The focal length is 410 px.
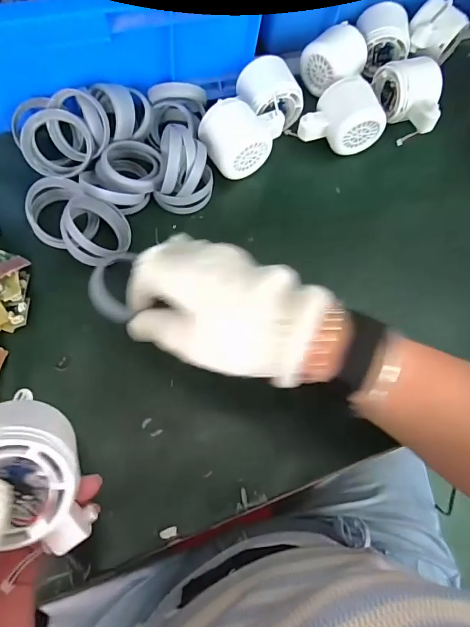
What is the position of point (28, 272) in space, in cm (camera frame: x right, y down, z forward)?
(-17.9, -3.5, 36.0)

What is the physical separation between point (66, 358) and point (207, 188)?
20.4 centimetres

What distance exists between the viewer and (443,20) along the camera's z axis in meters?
0.449

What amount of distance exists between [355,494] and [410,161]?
0.377 m

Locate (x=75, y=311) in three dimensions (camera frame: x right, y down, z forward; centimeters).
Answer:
(-13.4, -0.2, 34.8)

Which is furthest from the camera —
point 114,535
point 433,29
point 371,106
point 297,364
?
point 433,29

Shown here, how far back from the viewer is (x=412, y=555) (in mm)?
433

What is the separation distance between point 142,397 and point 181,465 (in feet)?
0.203

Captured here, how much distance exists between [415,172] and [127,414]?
391 mm

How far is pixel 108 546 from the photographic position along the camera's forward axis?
11.46 inches

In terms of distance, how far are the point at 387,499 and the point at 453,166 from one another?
37.1 centimetres

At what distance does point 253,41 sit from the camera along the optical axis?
1.364 feet

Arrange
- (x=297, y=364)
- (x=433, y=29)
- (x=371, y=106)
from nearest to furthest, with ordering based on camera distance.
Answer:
(x=297, y=364) < (x=371, y=106) < (x=433, y=29)

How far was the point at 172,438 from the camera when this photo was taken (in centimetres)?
32.8

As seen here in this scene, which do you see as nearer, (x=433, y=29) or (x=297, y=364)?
(x=297, y=364)

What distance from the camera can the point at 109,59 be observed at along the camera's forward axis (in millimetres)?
404

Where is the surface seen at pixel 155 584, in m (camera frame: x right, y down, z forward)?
(-0.086, 0.290, 0.445)

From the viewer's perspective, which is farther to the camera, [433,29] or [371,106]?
[433,29]

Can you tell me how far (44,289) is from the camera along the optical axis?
0.356 m

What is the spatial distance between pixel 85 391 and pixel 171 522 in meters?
0.119

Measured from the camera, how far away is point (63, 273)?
35.8 centimetres

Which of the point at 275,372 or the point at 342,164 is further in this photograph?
the point at 342,164

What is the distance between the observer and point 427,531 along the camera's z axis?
0.453 metres
